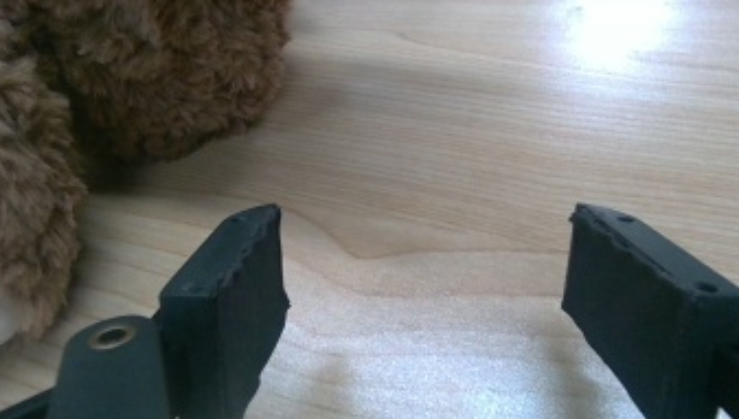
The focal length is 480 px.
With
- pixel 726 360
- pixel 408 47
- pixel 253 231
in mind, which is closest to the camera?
pixel 726 360

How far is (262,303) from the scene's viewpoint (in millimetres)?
88

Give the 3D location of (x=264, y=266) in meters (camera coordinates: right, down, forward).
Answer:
(-0.020, 0.011, 0.090)

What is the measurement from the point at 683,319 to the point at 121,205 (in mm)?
192

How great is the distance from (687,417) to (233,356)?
6.9 cm

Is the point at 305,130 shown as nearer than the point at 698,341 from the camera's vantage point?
No

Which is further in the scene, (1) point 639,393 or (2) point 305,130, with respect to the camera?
(2) point 305,130

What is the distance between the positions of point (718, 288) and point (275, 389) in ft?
0.366

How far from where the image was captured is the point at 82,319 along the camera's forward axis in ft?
0.537

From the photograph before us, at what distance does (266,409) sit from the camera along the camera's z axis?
0.133 m

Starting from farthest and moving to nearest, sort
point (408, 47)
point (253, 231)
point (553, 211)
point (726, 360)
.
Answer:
1. point (408, 47)
2. point (553, 211)
3. point (253, 231)
4. point (726, 360)

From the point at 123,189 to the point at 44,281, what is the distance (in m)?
0.053

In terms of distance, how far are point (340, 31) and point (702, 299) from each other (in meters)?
0.211

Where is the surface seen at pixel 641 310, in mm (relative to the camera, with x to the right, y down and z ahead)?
(44, 16, 75)

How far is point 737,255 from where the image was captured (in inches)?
5.30

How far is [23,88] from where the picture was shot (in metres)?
0.149

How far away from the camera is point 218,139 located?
20.6 cm

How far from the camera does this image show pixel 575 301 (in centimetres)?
9.6

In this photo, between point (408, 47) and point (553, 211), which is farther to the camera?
point (408, 47)

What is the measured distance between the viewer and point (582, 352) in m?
0.128

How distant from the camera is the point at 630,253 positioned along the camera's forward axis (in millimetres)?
78

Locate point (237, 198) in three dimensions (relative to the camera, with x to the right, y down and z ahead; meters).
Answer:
(-0.050, -0.004, 0.184)
